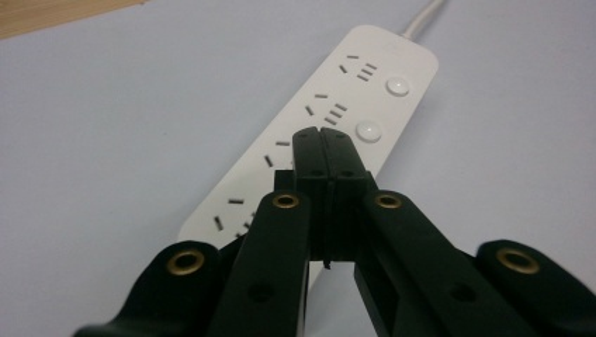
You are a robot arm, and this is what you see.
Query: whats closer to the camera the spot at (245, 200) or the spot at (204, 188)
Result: spot at (245, 200)
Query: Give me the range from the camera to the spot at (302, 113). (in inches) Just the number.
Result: 7.5
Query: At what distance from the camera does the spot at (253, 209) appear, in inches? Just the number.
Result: 6.3
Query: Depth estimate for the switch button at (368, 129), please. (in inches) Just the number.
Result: 7.2
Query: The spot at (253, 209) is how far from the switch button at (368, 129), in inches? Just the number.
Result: 3.3
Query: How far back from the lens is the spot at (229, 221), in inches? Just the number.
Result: 6.1
